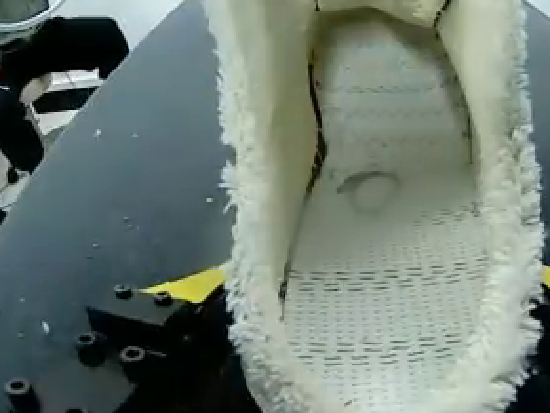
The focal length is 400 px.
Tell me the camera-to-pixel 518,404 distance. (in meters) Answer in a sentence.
Pixel 518,404 is at a depth of 0.09 meters.

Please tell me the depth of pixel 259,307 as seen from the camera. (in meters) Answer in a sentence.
In this image, the depth of pixel 259,307 is roughly 0.08 meters.

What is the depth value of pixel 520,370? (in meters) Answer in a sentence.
The distance from the camera to pixel 520,370 is 0.06 meters.

